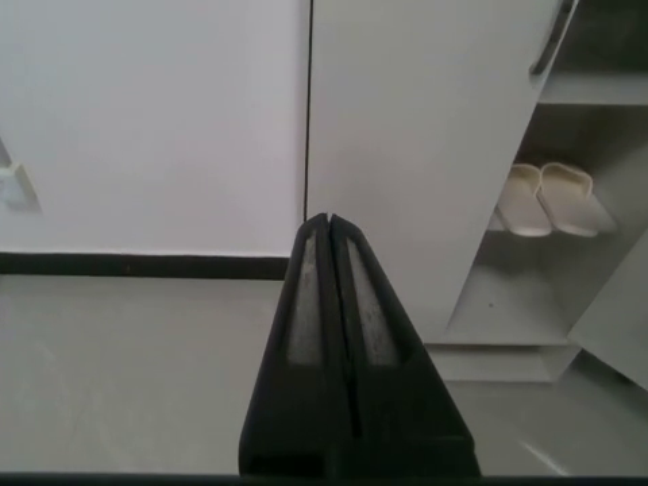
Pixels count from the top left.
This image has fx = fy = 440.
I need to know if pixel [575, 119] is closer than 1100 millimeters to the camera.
yes

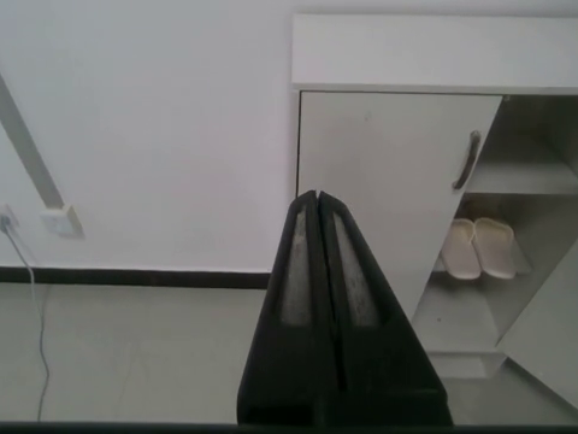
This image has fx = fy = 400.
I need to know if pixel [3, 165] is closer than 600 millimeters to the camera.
no

